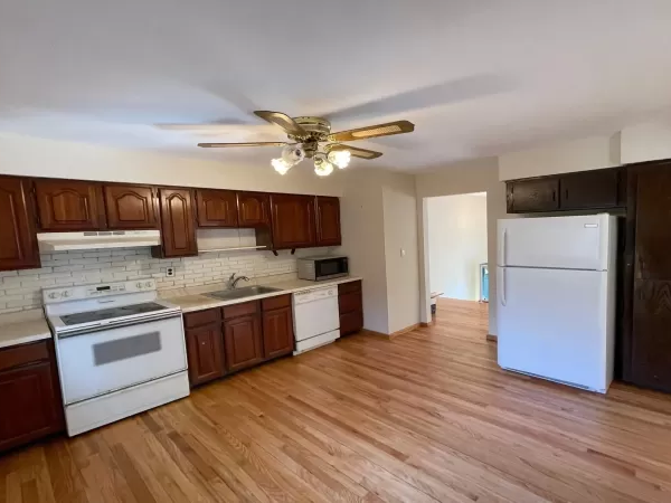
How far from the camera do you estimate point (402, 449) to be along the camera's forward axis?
2.33 meters

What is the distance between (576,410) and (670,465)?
657 millimetres

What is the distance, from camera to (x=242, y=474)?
7.22 feet

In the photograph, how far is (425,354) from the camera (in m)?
3.97

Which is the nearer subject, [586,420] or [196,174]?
[586,420]

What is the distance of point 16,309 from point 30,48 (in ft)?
8.00

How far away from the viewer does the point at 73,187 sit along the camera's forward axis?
2.93m

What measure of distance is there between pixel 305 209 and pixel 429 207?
2.80 m

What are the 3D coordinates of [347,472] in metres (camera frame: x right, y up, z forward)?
(0.08, -1.39, 2.16)

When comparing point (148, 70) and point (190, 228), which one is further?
point (190, 228)

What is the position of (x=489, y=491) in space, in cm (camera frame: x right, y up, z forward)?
(88, -137, 192)

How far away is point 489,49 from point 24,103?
248 cm

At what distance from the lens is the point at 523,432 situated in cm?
242

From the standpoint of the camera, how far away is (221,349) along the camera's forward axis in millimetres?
3543

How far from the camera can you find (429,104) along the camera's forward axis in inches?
81.9

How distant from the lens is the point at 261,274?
4.55 m

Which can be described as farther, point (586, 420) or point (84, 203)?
point (84, 203)

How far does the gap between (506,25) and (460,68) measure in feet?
1.15

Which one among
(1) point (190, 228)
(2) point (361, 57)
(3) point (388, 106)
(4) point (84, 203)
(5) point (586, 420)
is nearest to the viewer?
(2) point (361, 57)

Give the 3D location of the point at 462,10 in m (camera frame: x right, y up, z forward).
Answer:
(0.45, 0.85, 1.19)

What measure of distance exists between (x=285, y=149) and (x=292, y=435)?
2.07 metres

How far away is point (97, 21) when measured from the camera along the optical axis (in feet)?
4.09

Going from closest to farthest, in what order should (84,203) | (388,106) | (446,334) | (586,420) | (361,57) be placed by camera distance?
(361,57)
(388,106)
(586,420)
(84,203)
(446,334)
